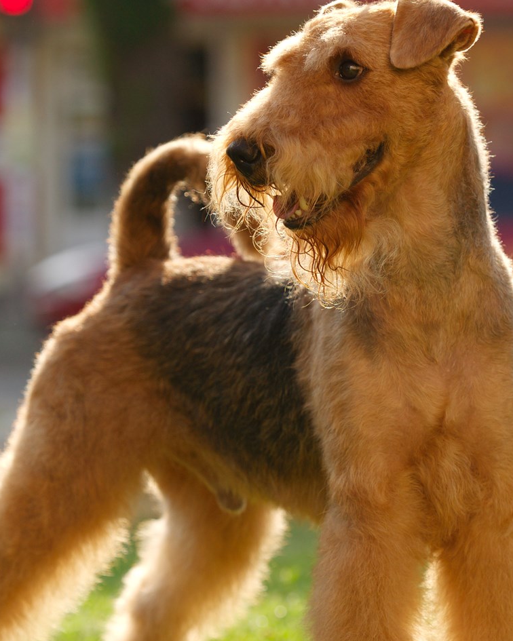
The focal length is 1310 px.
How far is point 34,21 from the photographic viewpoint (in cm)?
1579

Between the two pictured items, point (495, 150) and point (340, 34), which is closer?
point (340, 34)

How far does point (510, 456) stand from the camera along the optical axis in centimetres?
336

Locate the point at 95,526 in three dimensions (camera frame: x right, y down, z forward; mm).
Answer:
(-509, 649, 4103)

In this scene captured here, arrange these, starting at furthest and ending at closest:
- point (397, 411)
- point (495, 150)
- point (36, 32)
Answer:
point (495, 150), point (36, 32), point (397, 411)

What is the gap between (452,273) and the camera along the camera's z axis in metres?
3.41

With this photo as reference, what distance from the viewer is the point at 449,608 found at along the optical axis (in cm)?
352

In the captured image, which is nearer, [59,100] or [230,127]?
[230,127]

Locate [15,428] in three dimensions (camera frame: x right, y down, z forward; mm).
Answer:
(-792, 354, 4285)

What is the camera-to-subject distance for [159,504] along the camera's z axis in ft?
15.9

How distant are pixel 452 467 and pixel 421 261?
54cm

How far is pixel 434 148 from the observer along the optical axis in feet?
11.3

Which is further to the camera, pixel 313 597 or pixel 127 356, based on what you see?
pixel 127 356

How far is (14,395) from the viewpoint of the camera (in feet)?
41.5

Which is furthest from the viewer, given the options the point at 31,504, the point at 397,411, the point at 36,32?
the point at 36,32

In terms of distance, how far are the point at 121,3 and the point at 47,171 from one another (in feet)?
14.2

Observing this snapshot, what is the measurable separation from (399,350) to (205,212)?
46.1 inches

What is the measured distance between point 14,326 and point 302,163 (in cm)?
1422

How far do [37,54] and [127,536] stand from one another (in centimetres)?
1598

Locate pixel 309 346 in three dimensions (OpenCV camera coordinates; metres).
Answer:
(0.15, 0.07, 3.74)

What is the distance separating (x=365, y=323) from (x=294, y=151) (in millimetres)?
488

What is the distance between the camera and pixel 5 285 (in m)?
19.5

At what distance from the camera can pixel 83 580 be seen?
419 centimetres
